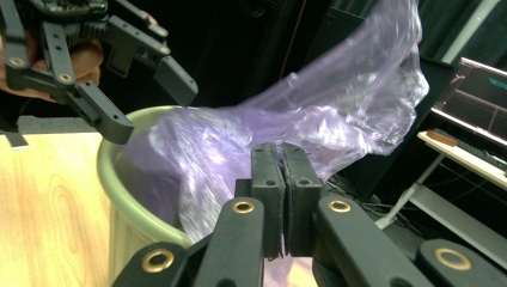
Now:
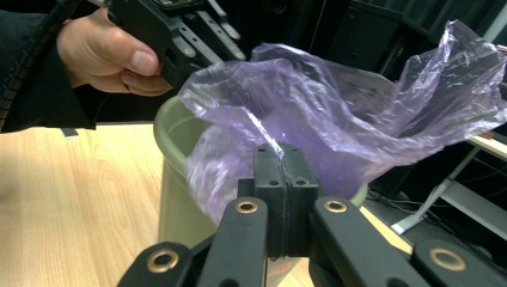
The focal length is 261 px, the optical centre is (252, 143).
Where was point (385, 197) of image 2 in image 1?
[359, 201]
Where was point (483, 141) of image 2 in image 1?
[446, 148]
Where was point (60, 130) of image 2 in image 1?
[6, 140]
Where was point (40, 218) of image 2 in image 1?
out of view
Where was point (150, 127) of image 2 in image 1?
hidden
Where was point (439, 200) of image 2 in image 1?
[408, 203]
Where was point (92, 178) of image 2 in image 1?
[41, 196]
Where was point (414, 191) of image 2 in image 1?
[386, 195]
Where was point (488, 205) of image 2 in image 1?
[451, 207]
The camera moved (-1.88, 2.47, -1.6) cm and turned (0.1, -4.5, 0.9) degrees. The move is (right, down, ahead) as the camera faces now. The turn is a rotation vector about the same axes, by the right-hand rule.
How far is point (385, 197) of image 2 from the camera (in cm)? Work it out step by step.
Match in image 1: (359, 201)
Lens distortion: small
Without the rotation = (359, 201) rotated by (-0.1, 4.5, -0.9) degrees = (385, 202)
Disparity in y = 202 - 197 = 5 px, too small to triangulate
Depth by eye ~ 192.5 cm
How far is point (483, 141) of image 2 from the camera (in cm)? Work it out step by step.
Match in image 1: (446, 148)
Lens distortion: small
Without the rotation = (446, 148) rotated by (-0.1, 4.5, -0.9) degrees = (480, 145)
Disparity in y = 145 - 141 = 4 px, too small to triangulate
Depth by eye ~ 125.8 cm
